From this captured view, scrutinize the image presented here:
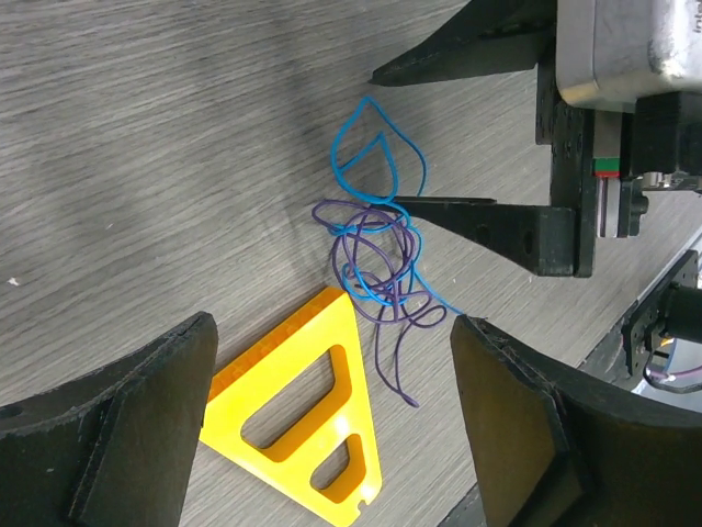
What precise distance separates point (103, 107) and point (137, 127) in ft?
0.043

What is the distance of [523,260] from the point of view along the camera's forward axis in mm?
159

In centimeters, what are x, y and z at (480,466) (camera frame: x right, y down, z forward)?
(3.3, 5.1, 12.0)

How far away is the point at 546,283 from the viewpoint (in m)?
0.394

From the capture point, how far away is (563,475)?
77 millimetres

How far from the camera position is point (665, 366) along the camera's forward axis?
0.607m

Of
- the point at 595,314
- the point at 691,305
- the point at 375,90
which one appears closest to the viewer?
the point at 375,90

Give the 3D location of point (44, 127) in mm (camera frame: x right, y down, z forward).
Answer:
(-106, -47, 162)

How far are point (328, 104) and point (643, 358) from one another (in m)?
0.500

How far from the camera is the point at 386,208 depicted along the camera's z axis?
0.244m

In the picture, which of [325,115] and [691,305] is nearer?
[325,115]

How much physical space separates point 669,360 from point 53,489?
28.69 inches

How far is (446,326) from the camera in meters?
0.318

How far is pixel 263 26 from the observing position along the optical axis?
0.206 m

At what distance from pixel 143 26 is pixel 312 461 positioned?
20.8 centimetres

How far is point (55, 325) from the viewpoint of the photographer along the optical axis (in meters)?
0.173

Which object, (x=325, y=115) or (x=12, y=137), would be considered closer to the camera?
(x=12, y=137)

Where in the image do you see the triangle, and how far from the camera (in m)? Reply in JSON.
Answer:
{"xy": [307, 407], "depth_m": 0.254}
